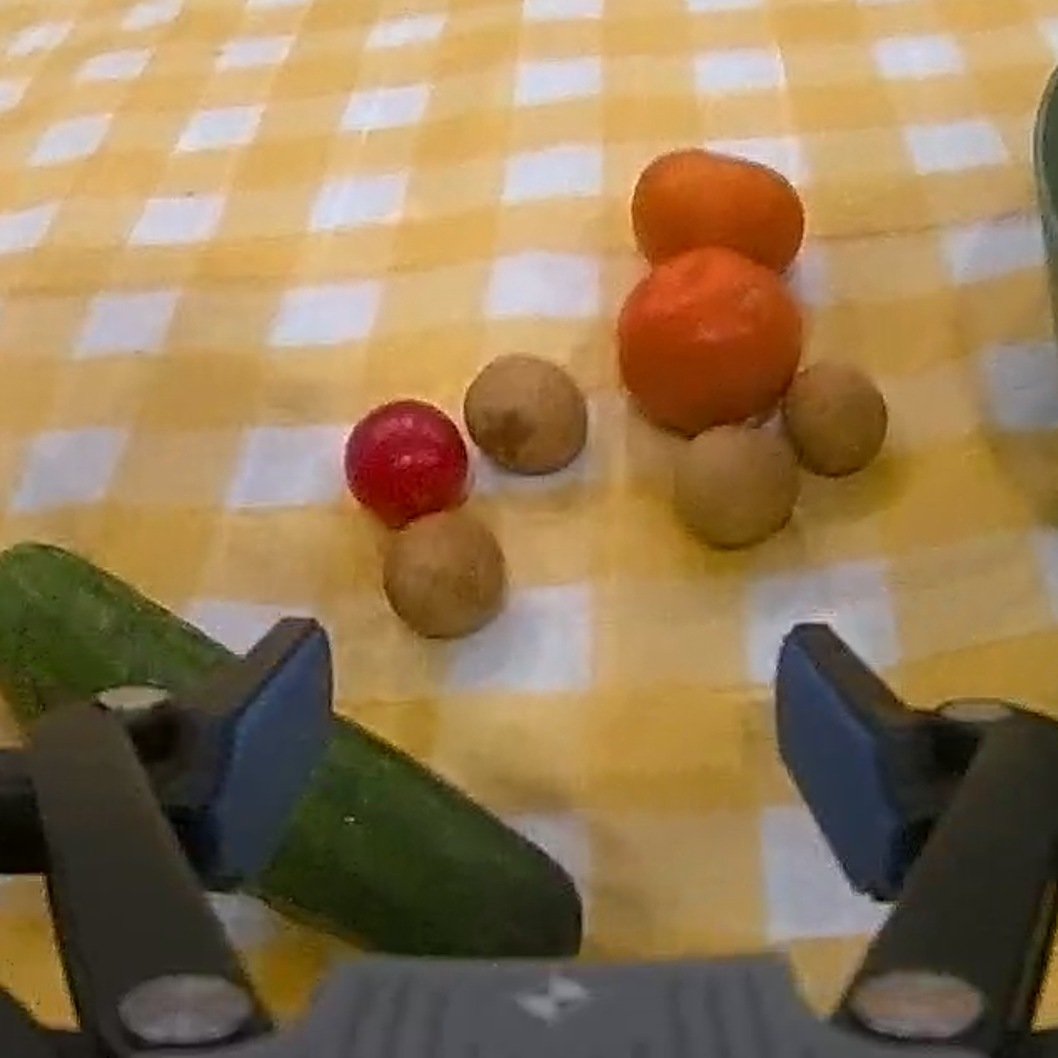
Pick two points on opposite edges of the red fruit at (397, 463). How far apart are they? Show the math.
Actual span ≈ 2.8 cm
Edges: (348, 482), (462, 439)
Apparent span = √((462 − 348)² + (482 − 439)²) = 122 px
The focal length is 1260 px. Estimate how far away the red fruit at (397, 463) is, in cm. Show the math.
Depth = focal length × actual span / apparent span = 1260 × 2.8 / 122 = 28.9 cm
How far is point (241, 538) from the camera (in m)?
0.29
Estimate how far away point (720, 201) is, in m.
0.31
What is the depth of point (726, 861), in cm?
21.6
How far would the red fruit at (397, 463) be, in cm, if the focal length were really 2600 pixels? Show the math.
Depth = focal length × actual span / apparent span = 2600 × 2.8 / 122 = 59.7 cm
